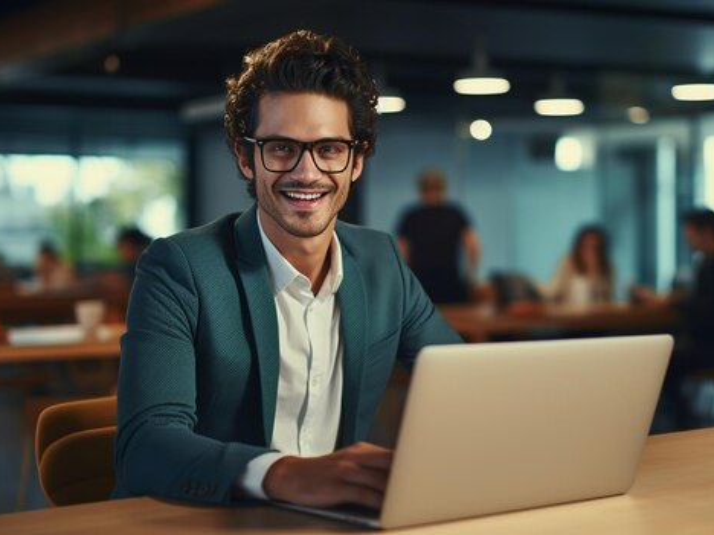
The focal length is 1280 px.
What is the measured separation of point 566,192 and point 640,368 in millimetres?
10566

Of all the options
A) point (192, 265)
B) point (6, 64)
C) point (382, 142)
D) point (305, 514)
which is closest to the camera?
point (305, 514)

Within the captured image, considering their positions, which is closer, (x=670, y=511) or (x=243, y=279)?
(x=670, y=511)

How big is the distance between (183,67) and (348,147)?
1436cm

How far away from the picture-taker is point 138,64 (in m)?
15.7

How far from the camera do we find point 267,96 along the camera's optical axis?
7.26 ft

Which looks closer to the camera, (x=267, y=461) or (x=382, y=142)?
(x=267, y=461)

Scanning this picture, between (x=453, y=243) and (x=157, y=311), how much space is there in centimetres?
703

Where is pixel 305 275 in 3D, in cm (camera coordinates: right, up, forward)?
(-9, -1, 229)

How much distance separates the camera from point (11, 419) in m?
9.30

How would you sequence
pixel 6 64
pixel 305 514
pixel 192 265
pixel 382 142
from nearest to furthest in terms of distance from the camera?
pixel 305 514 → pixel 192 265 → pixel 6 64 → pixel 382 142

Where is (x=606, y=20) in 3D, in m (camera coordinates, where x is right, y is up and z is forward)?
(2.22, 2.20, 11.39)

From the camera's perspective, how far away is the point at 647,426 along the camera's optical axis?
179cm

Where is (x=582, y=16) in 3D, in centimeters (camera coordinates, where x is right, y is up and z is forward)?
(191, 214, 1086)

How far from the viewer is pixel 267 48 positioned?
226 cm

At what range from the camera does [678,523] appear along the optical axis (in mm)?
1650

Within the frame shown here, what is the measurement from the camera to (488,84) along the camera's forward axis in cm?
999

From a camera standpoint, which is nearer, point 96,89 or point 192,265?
point 192,265

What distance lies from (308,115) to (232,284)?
1.05 ft

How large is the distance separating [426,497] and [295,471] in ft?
0.66

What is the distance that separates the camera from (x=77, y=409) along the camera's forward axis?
2375mm

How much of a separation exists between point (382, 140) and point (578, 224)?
5.14m

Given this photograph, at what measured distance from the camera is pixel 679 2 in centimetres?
1043
